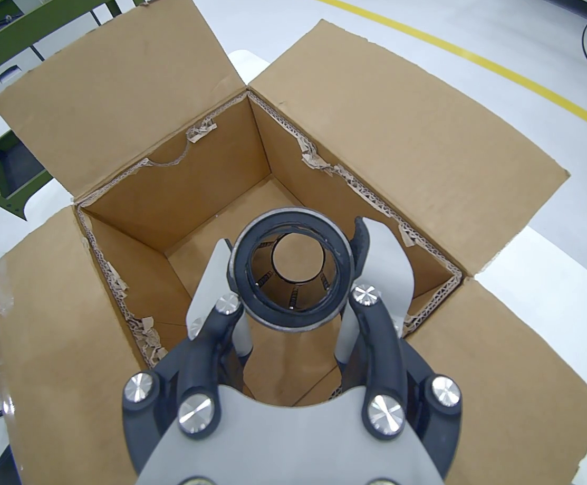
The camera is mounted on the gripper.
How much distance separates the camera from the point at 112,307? About 0.207 meters
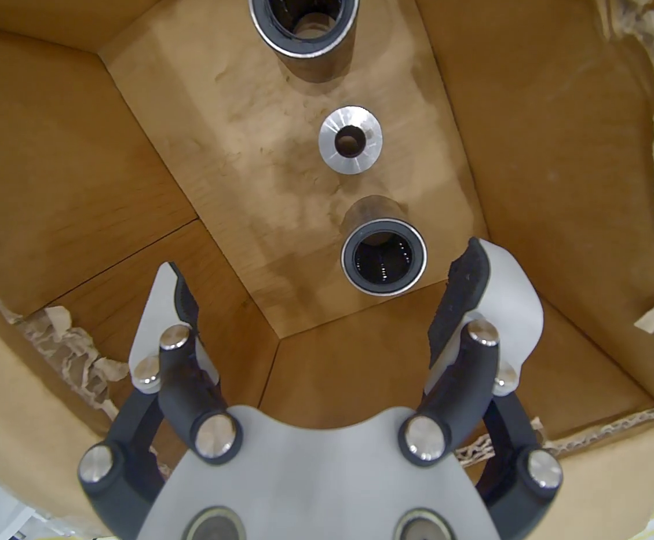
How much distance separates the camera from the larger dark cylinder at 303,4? About 0.143 meters
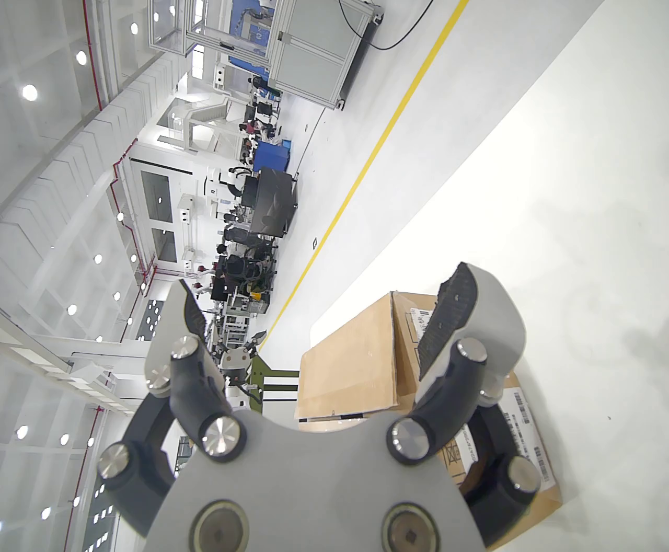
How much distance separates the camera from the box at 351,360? About 0.341 meters
